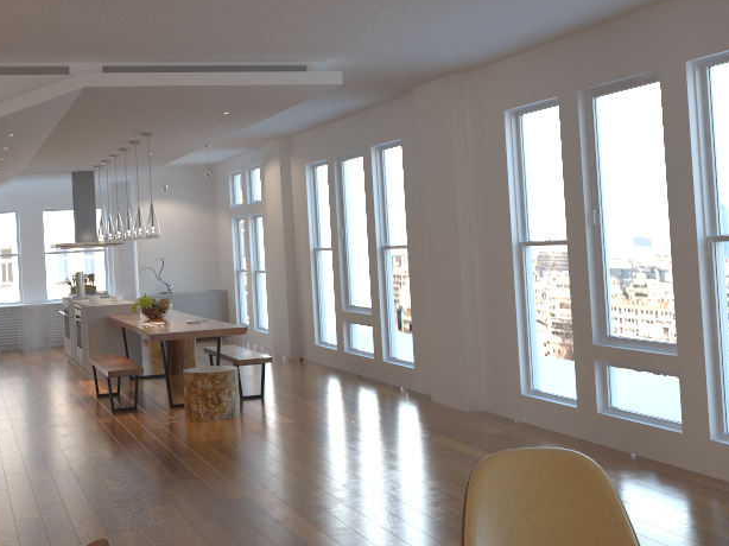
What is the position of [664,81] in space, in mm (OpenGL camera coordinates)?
(1736, 1119, -6250)

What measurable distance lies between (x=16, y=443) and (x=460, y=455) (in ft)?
11.3

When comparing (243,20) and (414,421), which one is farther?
(414,421)

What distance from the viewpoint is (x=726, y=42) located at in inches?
227

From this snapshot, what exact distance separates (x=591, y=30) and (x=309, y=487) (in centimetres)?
340

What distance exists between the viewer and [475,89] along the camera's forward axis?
27.5 feet

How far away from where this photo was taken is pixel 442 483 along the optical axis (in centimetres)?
621

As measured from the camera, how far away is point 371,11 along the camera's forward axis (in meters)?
5.86

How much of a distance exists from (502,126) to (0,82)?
3.68 m

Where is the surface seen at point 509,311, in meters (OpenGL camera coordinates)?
(1.09, -0.29, -8.12)

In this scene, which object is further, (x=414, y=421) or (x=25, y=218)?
(x=25, y=218)

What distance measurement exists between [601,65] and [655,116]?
0.56 metres

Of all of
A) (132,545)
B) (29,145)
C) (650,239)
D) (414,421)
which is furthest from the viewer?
(29,145)

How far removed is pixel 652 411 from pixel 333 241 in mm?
5488

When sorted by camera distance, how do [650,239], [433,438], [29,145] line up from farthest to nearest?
[29,145] > [433,438] > [650,239]

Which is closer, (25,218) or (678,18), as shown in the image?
(678,18)

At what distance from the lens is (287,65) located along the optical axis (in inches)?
291

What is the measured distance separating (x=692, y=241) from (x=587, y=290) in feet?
3.67

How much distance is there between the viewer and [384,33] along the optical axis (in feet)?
21.5

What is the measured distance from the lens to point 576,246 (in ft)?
23.7

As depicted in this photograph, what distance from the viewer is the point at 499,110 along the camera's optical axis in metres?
8.05

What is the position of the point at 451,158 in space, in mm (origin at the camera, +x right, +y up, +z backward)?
(700, 927, -8555)

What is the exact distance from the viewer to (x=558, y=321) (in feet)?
25.1
